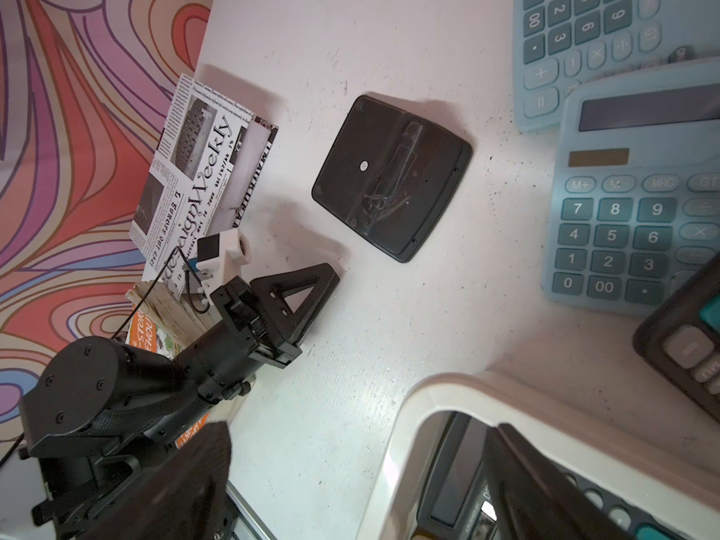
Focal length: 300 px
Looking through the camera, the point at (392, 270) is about 31.2 cm away.
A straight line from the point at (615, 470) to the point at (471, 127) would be 25.8 cm long.
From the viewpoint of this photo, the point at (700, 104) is 18.3 cm away.
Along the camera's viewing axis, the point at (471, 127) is 28.0 cm out.
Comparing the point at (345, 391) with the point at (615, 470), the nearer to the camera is the point at (615, 470).
